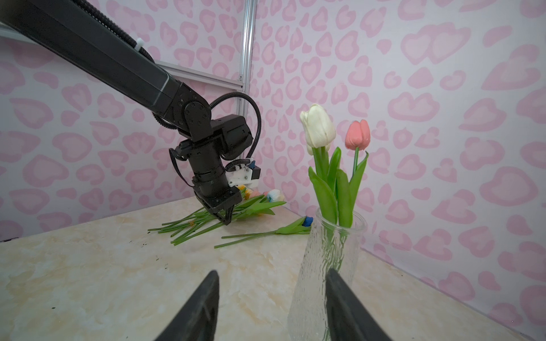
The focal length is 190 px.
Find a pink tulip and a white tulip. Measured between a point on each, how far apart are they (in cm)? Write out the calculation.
Pink tulip: pixel (357, 139), depth ≈ 28.4 cm
White tulip: pixel (319, 128), depth ≈ 20.8 cm
Difference in the image plane ≈ 7.5 cm
Depth difference = 28.4 - 20.8 = 7.6 cm
Straight-line distance = √(difference in the image plane² + depth difference²) = √(7.5² + 7.6²) = 10.7 cm
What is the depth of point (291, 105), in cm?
68.4
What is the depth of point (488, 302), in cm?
40.7
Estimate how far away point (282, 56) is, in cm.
68.6
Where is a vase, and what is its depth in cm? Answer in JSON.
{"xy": [332, 249], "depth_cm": 23.9}
